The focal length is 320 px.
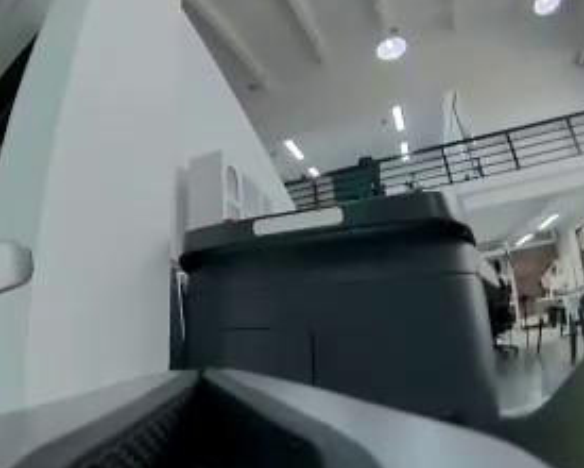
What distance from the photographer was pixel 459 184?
5277 millimetres

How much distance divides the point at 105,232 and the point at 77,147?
0.120 metres

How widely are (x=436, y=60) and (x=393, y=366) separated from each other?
5942 mm

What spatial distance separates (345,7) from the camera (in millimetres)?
4555

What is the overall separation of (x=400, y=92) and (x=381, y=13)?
131.3cm

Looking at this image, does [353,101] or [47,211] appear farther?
[353,101]

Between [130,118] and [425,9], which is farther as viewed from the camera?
[425,9]

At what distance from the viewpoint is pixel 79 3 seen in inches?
15.25

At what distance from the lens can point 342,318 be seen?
455mm

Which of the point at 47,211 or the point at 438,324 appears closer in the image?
the point at 47,211

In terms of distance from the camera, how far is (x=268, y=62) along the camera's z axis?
546.9cm

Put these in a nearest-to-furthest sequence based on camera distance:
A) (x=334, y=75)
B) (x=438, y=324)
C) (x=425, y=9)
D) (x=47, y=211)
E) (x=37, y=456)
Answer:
(x=37, y=456)
(x=47, y=211)
(x=438, y=324)
(x=425, y=9)
(x=334, y=75)

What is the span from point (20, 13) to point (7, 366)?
1.818m

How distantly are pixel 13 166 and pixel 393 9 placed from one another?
5.803 m

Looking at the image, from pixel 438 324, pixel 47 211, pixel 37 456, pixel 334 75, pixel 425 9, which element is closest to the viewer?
pixel 37 456

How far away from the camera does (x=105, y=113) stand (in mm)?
392

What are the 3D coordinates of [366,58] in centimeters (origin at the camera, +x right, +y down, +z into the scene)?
(141.9, -300.9, 530.4)

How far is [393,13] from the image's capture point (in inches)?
181.73

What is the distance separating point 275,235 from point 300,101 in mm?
5832

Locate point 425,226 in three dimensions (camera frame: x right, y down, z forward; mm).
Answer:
(188, -9, 456)

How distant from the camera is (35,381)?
249 mm

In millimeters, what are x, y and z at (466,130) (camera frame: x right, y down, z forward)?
(2891, -1602, 5050)

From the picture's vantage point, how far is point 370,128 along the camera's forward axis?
5750mm
